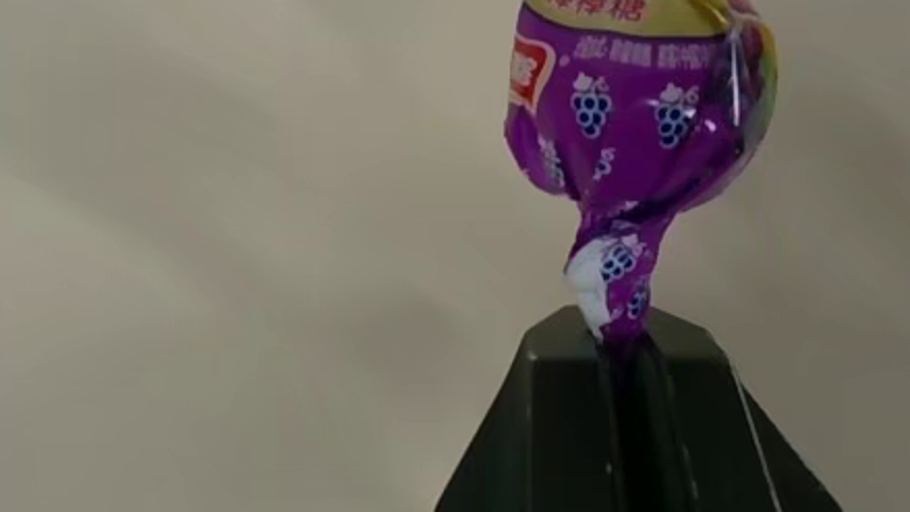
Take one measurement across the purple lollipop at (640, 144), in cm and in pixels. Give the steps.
Physical size ~ 2.6 cm
Edge pixels: (509, 60), (717, 193)
Apparent size = sqrt((717 - 509)**2 + (193 - 60)**2) = 247 px
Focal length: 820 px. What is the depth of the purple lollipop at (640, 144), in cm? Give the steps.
Distance from the camera = focal length * physical size / apparent size = 820 * 2.6 / 247 = 8.6 cm
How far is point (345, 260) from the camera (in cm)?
12.1
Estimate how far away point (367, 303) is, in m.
0.12
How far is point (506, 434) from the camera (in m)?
0.07
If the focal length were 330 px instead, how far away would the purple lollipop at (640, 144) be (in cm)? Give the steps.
Distance from the camera = focal length * physical size / apparent size = 330 * 2.6 / 247 = 3.5 cm
